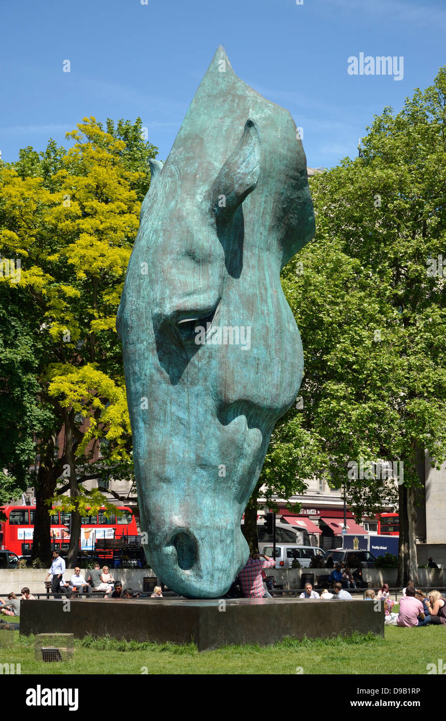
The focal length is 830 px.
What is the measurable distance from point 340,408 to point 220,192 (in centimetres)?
1667

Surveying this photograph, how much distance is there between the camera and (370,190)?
1210 inches

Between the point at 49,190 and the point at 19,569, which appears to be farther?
the point at 49,190

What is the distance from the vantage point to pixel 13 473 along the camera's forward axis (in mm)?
27594

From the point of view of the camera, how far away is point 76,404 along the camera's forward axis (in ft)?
85.1

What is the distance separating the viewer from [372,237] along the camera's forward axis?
31094mm

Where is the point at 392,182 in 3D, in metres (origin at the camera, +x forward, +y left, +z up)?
(30.22, -6.17, 6.48)

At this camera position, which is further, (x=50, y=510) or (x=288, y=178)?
(x=50, y=510)

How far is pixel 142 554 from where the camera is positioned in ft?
118

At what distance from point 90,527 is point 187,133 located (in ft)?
113

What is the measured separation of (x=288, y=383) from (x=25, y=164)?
25290 mm

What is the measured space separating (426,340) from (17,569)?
49.7ft

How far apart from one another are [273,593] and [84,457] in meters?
10.7

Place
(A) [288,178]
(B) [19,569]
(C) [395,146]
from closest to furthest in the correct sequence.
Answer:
1. (A) [288,178]
2. (B) [19,569]
3. (C) [395,146]

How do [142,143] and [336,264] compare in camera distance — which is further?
[142,143]

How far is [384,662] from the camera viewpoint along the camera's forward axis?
28.5ft

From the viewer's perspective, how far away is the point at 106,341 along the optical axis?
2886cm

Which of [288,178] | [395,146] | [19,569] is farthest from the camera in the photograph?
[395,146]

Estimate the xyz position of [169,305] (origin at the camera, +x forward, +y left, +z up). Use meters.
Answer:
(9.20, 0.60, 0.61)

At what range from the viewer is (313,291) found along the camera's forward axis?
26688 millimetres

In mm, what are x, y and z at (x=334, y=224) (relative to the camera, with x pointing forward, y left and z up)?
(32094, -4305, 5256)

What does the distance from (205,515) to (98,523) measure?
118 ft

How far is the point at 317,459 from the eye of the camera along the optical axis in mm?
24688
